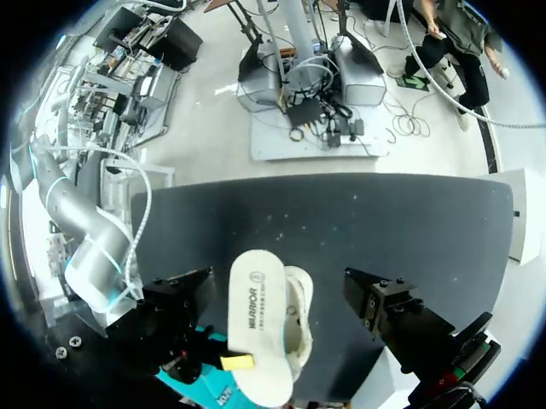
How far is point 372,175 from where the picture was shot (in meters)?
0.274

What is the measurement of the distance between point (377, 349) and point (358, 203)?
0.345 meters

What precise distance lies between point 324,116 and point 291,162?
1.110 feet

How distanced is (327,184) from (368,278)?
0.230 meters

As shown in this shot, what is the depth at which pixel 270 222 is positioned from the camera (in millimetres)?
328

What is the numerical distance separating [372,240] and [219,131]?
126.0cm

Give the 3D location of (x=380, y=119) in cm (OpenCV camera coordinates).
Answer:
(57.9, -51.4, 81.6)

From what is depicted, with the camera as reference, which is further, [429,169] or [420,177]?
[429,169]

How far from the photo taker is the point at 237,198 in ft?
1.136

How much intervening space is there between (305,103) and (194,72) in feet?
4.382

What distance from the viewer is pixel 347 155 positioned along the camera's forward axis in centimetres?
87.6

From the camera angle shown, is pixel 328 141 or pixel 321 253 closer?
pixel 321 253

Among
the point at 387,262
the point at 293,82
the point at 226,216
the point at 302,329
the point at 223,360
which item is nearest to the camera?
the point at 223,360

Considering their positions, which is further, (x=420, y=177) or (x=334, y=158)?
(x=334, y=158)

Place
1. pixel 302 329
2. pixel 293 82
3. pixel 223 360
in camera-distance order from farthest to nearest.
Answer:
pixel 293 82 → pixel 302 329 → pixel 223 360

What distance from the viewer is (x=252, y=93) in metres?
0.782

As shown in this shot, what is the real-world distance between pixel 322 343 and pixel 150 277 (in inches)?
21.78

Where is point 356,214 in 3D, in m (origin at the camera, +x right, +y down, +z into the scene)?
(0.131, 0.008, 0.284)

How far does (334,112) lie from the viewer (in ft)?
2.830

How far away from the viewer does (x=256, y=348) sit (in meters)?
0.168

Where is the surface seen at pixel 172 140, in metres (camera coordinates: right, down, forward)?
(-0.958, -0.632, 1.347)

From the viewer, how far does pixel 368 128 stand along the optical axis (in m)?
0.834

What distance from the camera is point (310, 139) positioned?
0.930 m
